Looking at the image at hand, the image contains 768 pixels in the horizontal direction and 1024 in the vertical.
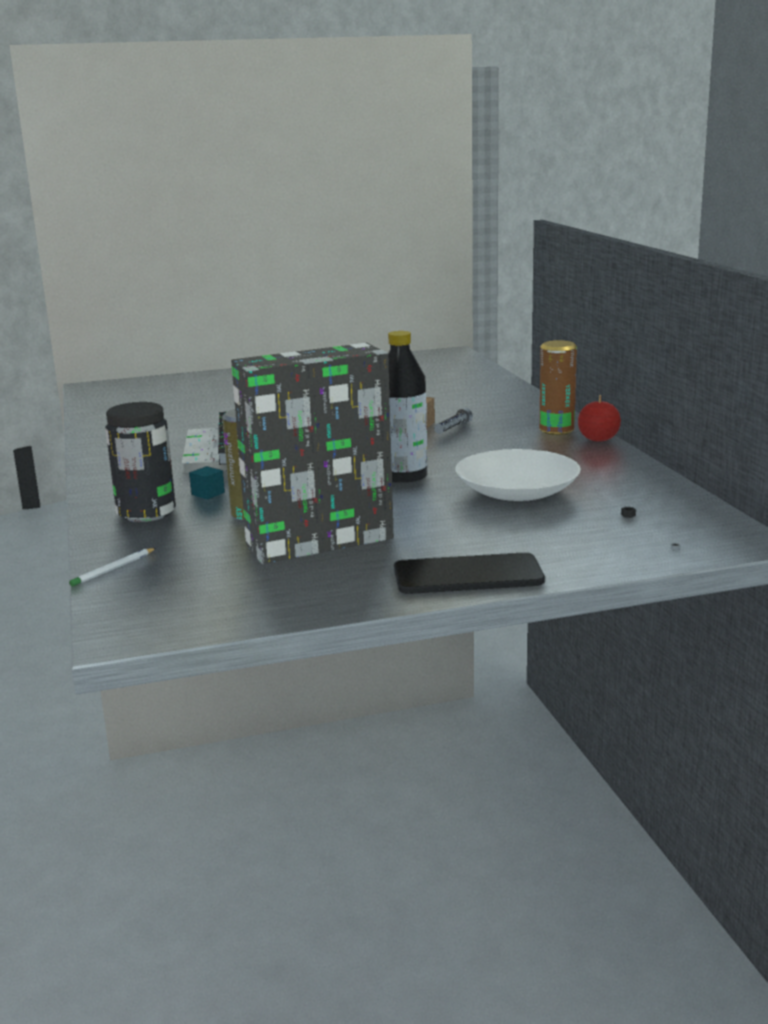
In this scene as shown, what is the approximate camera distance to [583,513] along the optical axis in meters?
1.370

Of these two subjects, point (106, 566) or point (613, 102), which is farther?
point (613, 102)

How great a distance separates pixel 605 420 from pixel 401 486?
0.334 metres

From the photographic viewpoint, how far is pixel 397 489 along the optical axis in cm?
147.3

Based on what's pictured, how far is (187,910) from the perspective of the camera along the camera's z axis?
192.1 centimetres

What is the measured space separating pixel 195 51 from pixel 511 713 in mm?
1495

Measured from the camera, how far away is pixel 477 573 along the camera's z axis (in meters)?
1.193

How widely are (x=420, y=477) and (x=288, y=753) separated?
1.056 metres

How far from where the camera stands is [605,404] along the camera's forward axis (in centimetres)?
161.8

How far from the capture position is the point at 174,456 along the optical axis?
1637 mm

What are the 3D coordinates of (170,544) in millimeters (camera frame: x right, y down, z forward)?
(-253, 38, 1319)

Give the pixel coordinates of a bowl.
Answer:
[517, 473]

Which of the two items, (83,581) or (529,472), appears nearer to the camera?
(83,581)

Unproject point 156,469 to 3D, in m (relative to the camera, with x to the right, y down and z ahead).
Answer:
(-0.280, -0.052, 1.371)

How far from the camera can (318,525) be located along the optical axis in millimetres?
1268

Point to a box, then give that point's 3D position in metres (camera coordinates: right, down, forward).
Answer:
(314, 450), at (-0.077, -0.068, 1.236)

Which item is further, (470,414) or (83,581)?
(470,414)

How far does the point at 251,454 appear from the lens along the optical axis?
1215 millimetres

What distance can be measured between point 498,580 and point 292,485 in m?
0.253
